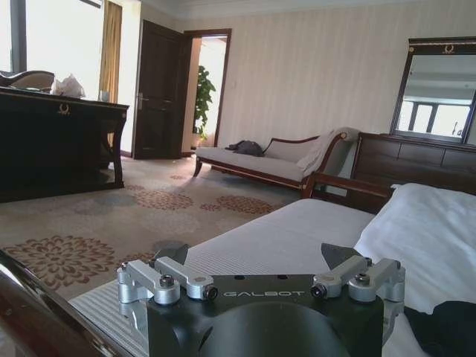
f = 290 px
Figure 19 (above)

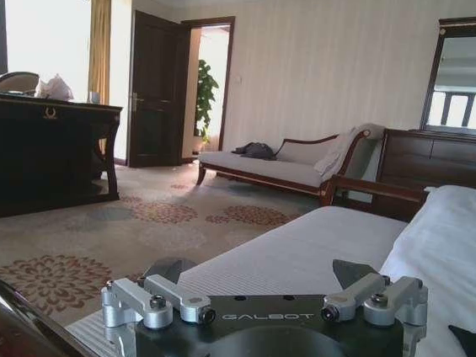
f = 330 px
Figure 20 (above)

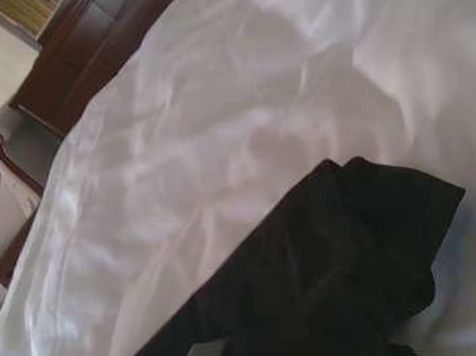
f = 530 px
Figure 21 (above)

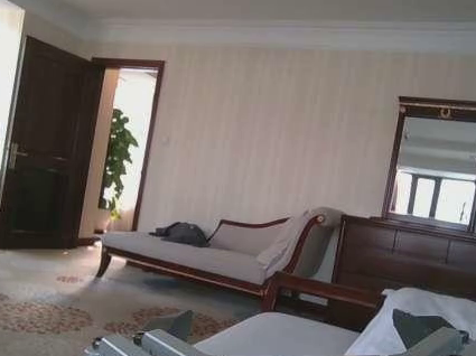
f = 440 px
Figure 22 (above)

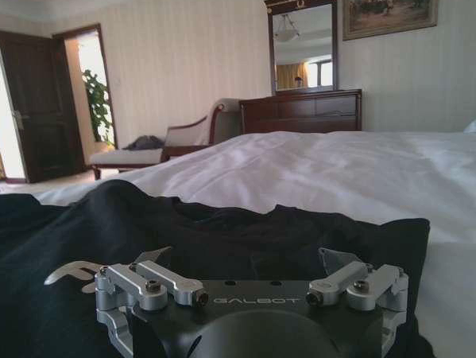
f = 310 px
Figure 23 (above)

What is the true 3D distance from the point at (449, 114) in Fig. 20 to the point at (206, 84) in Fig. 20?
356 centimeters.
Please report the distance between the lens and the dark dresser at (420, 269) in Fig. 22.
294 centimeters.
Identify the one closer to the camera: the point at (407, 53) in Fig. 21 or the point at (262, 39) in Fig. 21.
The point at (407, 53) in Fig. 21.
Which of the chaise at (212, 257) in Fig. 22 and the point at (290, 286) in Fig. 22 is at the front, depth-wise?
The point at (290, 286) in Fig. 22.
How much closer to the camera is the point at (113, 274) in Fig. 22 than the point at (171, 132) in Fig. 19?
100 centimeters.
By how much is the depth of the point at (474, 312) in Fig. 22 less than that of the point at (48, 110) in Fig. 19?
97 centimeters.
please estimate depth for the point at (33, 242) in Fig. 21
106 centimeters.
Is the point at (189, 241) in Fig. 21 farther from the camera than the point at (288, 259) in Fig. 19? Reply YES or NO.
NO.
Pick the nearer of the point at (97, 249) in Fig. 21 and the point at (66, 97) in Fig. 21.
The point at (97, 249) in Fig. 21.
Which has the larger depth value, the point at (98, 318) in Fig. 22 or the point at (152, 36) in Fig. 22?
The point at (152, 36) in Fig. 22.
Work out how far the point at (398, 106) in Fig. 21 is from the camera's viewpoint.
30 centimeters.
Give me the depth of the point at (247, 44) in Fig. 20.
424 centimeters.
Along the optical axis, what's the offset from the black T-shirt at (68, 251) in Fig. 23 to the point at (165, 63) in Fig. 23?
366 centimeters.
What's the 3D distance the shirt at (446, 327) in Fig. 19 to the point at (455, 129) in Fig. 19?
335 centimeters.
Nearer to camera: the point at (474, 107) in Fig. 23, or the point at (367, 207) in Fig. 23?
The point at (367, 207) in Fig. 23.
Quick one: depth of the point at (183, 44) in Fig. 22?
455 centimeters.
